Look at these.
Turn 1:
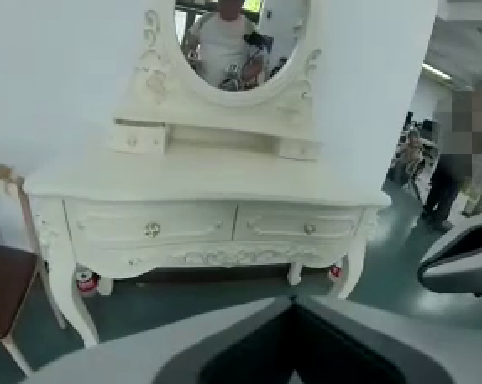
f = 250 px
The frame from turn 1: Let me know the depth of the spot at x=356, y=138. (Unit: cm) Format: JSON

{"result_cm": 112.9}

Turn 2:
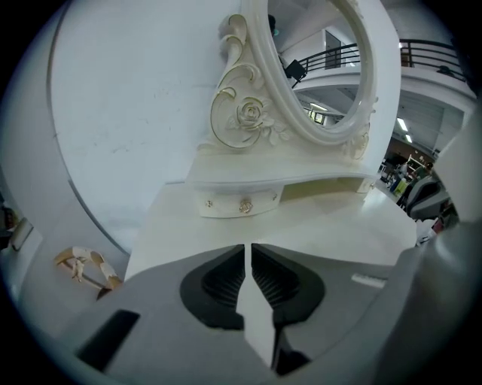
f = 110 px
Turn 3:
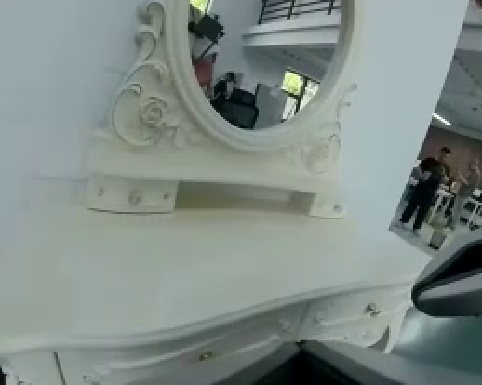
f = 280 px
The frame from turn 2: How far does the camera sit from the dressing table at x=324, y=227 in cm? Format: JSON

{"result_cm": 23.5}

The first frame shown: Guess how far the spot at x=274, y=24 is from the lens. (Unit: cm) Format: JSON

{"result_cm": 84.1}

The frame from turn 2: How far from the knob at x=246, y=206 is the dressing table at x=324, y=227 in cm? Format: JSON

{"result_cm": 20.0}

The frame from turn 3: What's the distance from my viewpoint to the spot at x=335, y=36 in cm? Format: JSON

{"result_cm": 80.1}

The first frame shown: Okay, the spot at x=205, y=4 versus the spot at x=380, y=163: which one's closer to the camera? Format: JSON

{"result": "spot at x=205, y=4"}

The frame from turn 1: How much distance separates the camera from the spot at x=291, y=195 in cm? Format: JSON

{"result_cm": 67.6}

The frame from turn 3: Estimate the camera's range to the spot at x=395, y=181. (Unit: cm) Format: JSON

{"result_cm": 119.2}

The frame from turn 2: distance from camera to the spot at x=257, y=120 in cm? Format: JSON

{"result_cm": 23.6}

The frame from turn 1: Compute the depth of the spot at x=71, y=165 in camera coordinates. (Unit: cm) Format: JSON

{"result_cm": 59.3}

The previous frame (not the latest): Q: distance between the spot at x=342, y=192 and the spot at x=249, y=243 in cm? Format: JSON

{"result_cm": 43.0}

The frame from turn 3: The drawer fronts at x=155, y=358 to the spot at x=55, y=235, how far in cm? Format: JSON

{"result_cm": 26.6}

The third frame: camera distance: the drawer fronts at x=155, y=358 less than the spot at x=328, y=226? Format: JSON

{"result": true}

